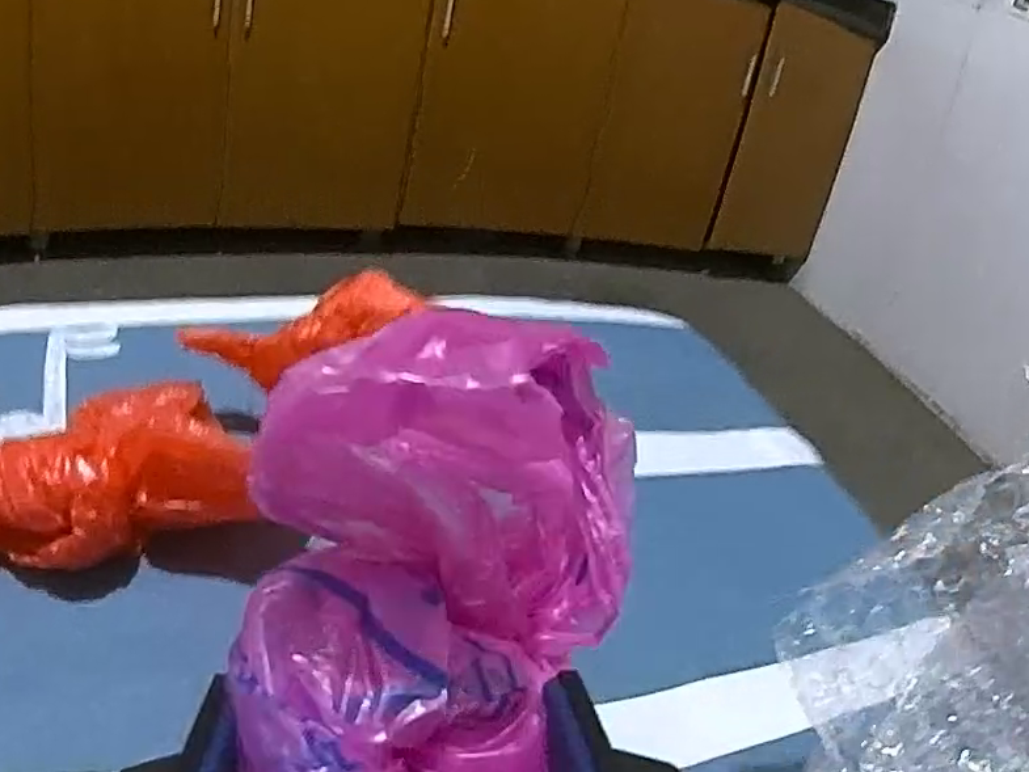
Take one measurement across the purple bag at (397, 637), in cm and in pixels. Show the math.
Actual size ≈ 5.0 cm
Edge pixels: (244, 620), (570, 657)
Size in the image = √((570 − 244)² + (657 − 620)²) = 328 px
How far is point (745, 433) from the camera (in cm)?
36.7
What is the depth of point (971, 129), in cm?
131.6
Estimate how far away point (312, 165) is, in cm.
148.2
